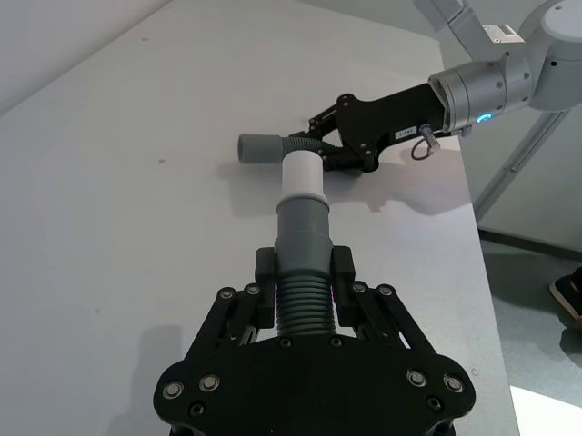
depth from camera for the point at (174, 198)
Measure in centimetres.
30.7 cm.
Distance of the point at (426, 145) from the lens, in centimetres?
45.2 cm.
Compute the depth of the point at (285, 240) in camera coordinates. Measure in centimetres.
17.3 cm.
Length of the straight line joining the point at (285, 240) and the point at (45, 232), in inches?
7.4 in.
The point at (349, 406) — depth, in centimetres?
9.8 cm.
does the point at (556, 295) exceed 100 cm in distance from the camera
Yes.
